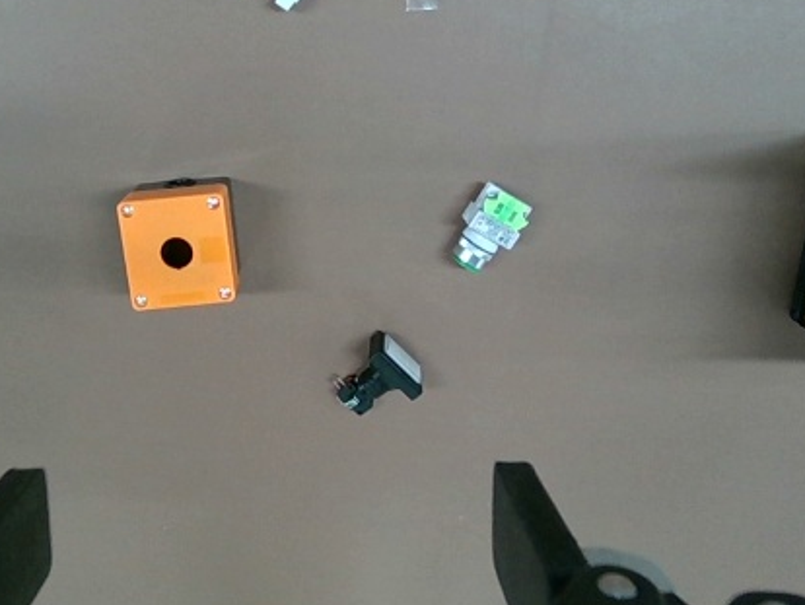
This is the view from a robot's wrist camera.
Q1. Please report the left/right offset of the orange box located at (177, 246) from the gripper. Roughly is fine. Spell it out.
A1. Ninety millimetres to the left

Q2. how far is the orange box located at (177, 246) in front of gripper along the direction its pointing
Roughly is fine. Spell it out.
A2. Three hundred fifty-two millimetres

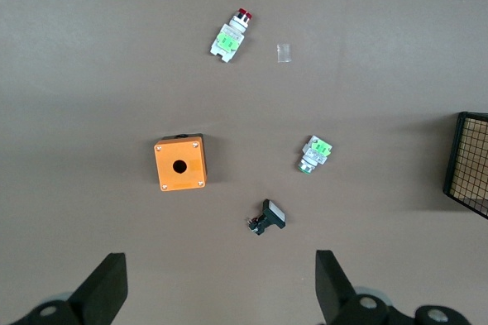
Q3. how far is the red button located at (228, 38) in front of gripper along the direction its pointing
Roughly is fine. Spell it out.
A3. Three hundred fifty-six millimetres

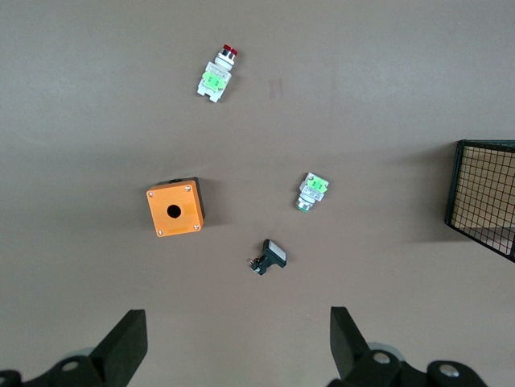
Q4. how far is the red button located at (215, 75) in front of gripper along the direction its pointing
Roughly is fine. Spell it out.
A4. Three hundred twenty-nine millimetres

